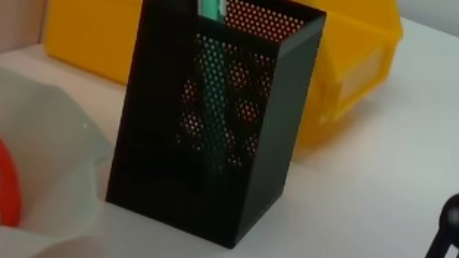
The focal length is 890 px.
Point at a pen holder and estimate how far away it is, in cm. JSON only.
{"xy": [215, 90], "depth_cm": 42.4}
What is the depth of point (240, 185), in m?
0.43
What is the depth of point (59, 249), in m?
0.41
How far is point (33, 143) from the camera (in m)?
0.42
